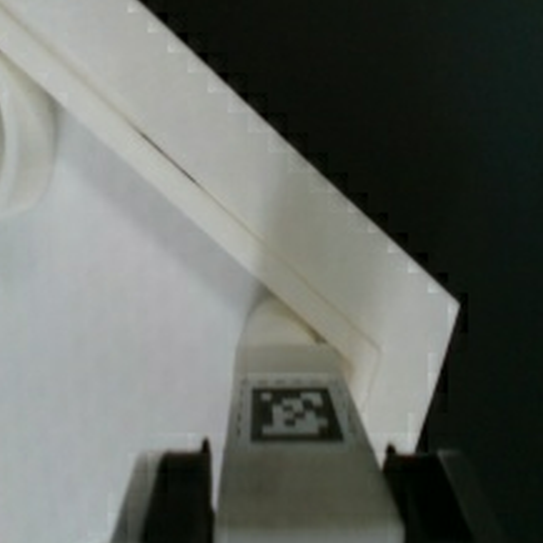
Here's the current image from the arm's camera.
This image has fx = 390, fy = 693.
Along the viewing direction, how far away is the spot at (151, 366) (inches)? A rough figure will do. Looks like 6 in.
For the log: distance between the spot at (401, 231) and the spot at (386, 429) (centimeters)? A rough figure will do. Somewhere around 5 cm.
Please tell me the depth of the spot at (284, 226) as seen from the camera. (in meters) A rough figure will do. About 0.13 m.
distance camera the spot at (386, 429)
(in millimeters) About 140 mm.
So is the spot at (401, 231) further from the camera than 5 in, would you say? yes
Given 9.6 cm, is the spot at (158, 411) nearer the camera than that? no
